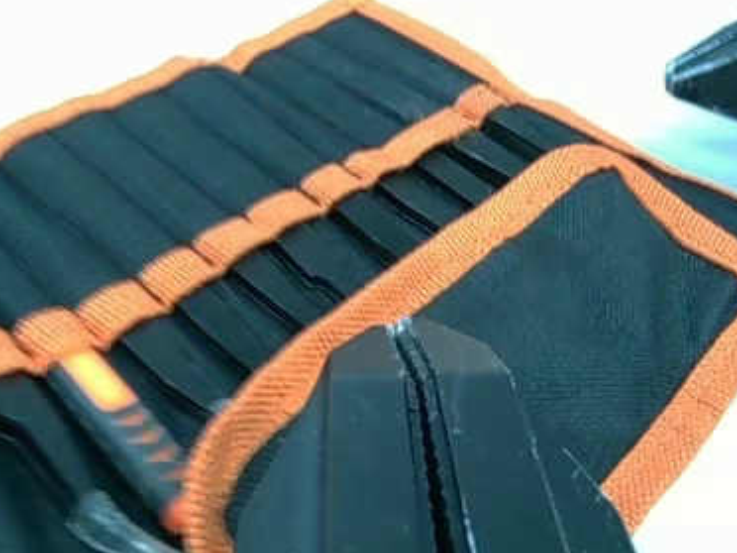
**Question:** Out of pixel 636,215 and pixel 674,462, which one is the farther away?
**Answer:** pixel 636,215

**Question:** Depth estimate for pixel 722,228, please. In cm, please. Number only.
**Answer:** 19.9

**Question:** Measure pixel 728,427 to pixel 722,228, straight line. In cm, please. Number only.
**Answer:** 5.3

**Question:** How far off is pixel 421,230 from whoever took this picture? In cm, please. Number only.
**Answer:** 19.0

